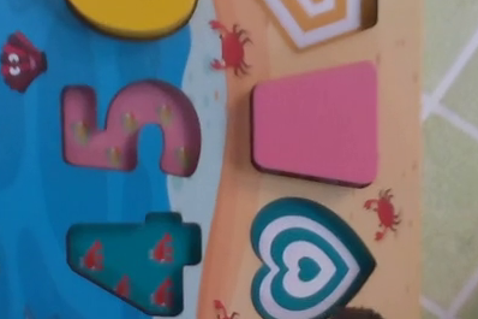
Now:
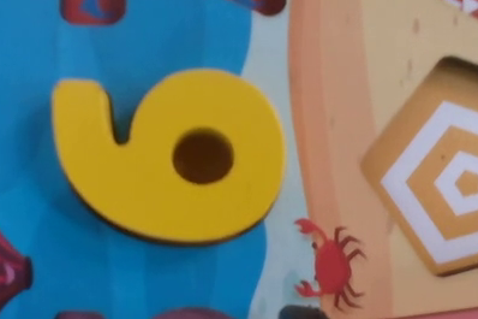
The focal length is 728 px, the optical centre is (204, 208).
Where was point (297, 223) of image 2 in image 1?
[209, 23]
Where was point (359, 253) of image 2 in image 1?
[248, 40]
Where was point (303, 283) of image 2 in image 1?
[215, 61]
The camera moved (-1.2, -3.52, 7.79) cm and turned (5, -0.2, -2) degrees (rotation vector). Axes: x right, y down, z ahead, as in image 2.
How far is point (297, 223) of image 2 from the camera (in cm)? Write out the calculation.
In image 1: (209, 23)
Lens distortion: small
Corrected for the turn = (209, 23) rotated by (-5, 0.2, 2) degrees = (217, 90)
Shift in y = 90 − 223 = -133 px
Pixels from centre = 90 − 208 = -118 px
Depth = (focal length × move down − pixels from centre × move ahead) ÷ shift = (728 × (-3.52) − (-118) × 7.79) ÷ (-133) = (-2562.56 − (-919.22)) ÷ (-133) = -1643.34 ÷ (-133) = 12.4 cm
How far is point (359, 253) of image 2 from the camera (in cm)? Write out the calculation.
In image 1: (248, 40)
Lens distortion: small
Corrected for the turn = (248, 40) rotated by (-5, 0.2, 2) degrees = (254, 107)
Shift in y = 107 − 253 = -146 px
Pixels from centre = 107 − 208 = -101 px
Depth = (focal length × move down − pixels from centre × move ahead) ÷ shift = (728 × (-3.52) − (-101) × 7.79) ÷ (-146) = (-2562.56 − (-786.79)) ÷ (-146) = -1775.77 ÷ (-146) = 12.2 cm
